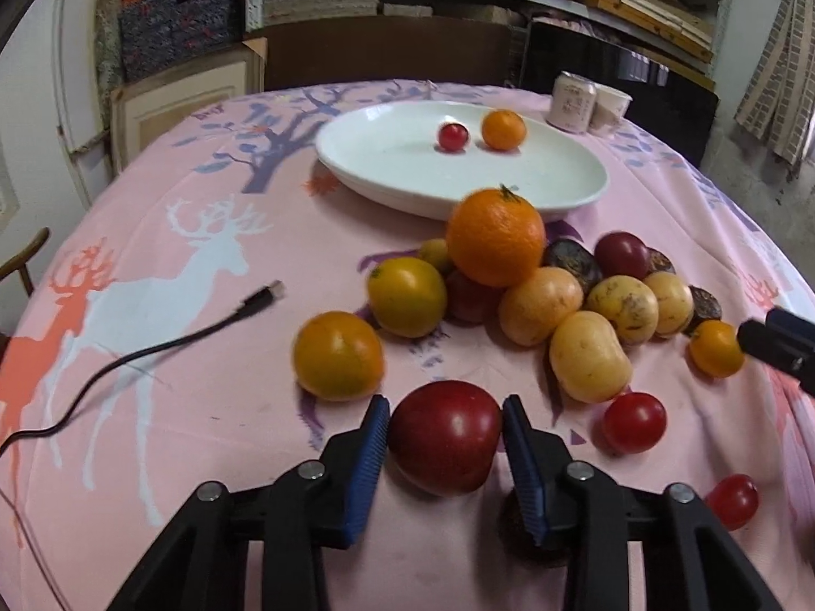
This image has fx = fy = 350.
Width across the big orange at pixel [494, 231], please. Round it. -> 2 inches
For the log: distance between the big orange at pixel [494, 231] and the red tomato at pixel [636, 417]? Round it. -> 4 inches
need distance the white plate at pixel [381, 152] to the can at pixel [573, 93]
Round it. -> 13 inches
